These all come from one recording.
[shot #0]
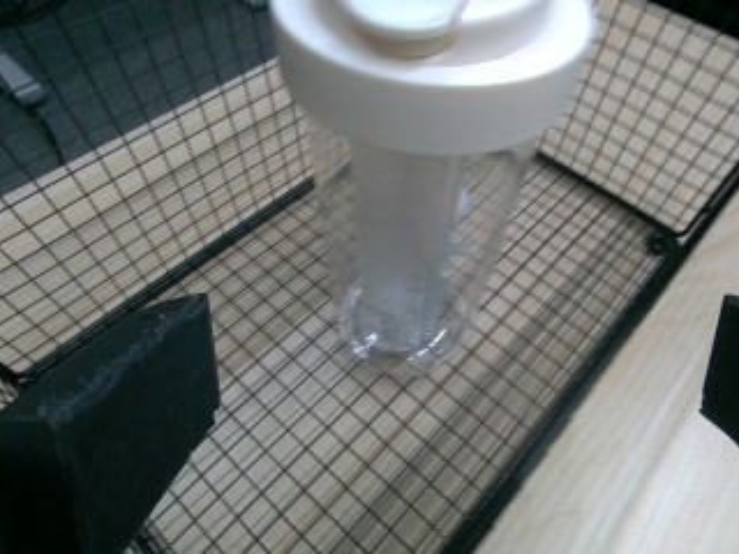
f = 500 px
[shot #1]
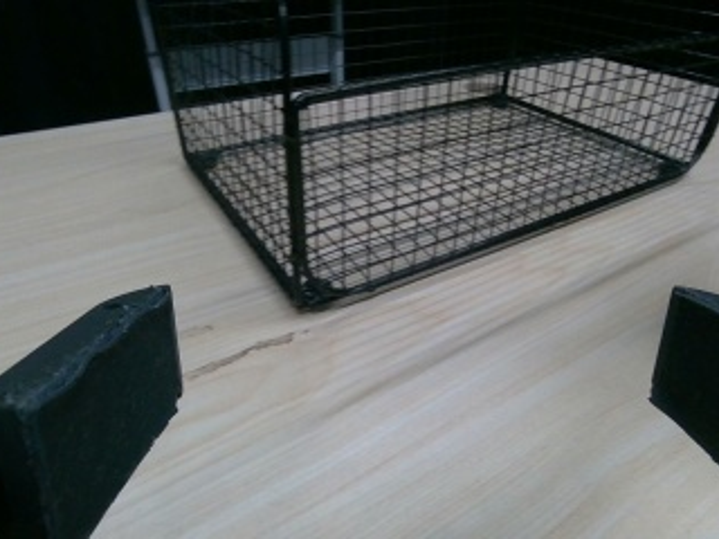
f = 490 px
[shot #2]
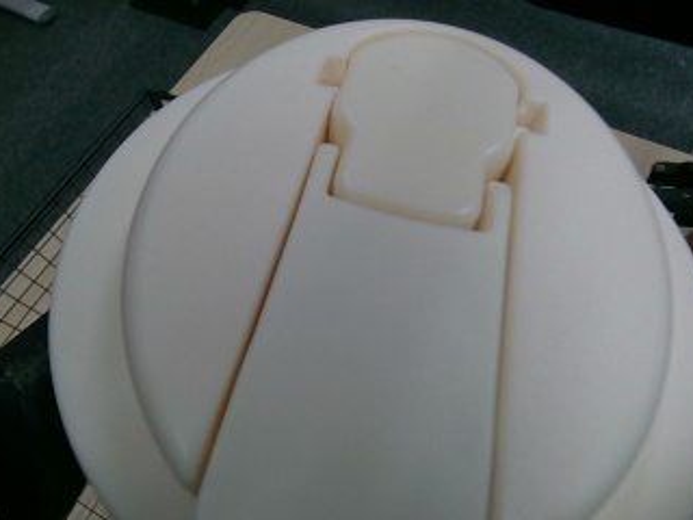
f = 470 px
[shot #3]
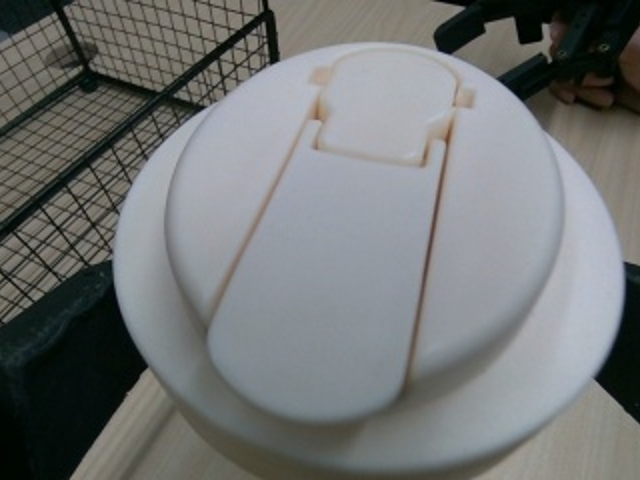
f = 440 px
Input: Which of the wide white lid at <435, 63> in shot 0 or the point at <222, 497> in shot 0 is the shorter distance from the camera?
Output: The wide white lid at <435, 63> in shot 0
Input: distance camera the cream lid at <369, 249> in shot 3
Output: 5.3 centimetres
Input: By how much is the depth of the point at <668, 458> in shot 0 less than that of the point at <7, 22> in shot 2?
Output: 120.1 centimetres
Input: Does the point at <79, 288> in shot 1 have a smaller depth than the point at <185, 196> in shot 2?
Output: No
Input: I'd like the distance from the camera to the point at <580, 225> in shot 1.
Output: 30.4 centimetres
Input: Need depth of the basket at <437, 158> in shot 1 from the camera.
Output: 37.5 centimetres
